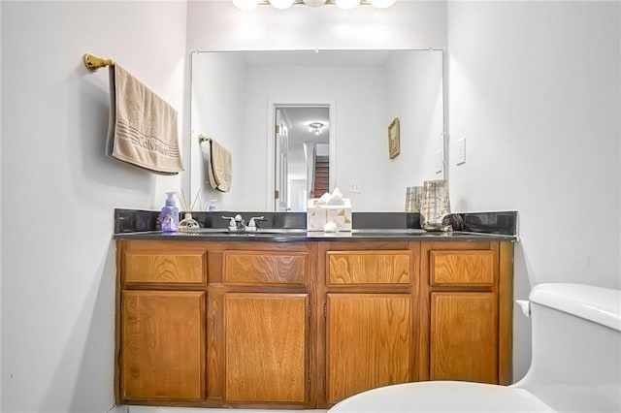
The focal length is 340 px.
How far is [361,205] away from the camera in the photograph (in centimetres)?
188

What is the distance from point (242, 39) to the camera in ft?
6.28

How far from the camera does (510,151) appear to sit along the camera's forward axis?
1.28 metres

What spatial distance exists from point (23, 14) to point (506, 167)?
1619mm

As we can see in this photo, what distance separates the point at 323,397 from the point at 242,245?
24.9 inches

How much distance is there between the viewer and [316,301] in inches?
49.6

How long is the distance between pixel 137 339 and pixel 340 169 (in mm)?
1244

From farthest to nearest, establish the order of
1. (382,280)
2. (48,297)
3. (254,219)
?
(254,219) > (382,280) > (48,297)

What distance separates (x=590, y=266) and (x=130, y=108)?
156 centimetres

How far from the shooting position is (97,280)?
120 centimetres

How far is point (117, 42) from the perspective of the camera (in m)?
1.30

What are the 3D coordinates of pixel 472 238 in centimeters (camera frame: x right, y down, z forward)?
(60, 12, 126)

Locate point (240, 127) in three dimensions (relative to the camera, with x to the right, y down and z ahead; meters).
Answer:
(-0.40, -0.45, 1.92)

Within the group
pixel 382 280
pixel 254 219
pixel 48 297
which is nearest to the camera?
pixel 48 297

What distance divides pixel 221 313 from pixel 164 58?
4.15 feet

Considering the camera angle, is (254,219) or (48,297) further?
(254,219)

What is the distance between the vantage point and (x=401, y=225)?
6.14ft

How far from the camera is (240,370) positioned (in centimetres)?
125

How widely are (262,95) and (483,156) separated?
1.18 meters

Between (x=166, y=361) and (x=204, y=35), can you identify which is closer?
(x=166, y=361)

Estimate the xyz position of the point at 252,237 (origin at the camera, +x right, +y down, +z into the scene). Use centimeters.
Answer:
(-22, 12, 128)

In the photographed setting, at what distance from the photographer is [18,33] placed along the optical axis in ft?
2.93

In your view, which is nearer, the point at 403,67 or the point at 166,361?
the point at 166,361
